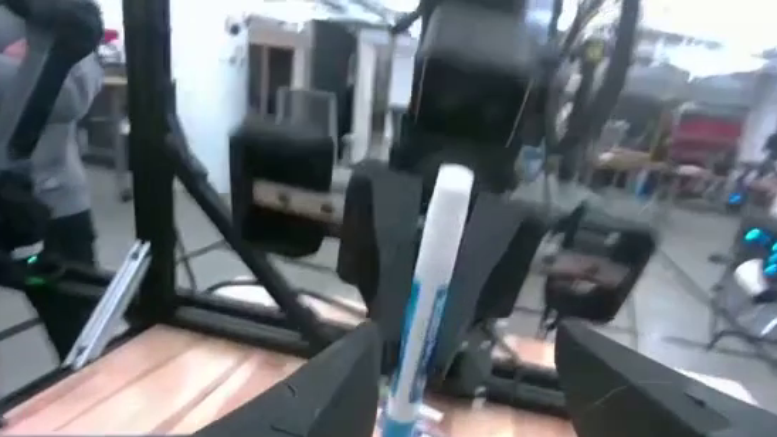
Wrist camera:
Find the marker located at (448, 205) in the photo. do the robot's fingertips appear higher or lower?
lower
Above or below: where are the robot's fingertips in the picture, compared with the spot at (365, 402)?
above
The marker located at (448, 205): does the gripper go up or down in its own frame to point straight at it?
up
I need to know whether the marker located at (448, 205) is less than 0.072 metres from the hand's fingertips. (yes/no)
yes
